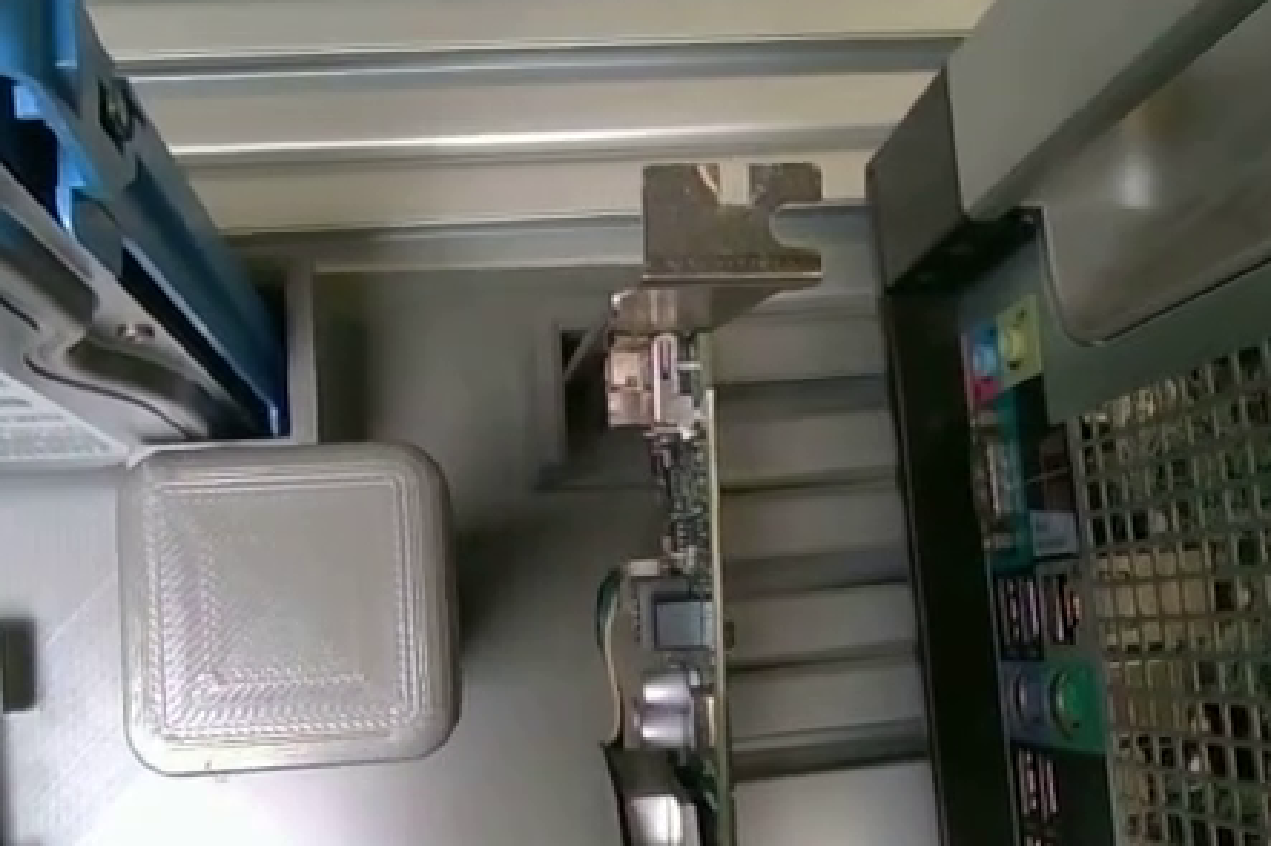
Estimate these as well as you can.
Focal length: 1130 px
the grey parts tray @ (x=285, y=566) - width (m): 0.028
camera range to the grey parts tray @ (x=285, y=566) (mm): 98
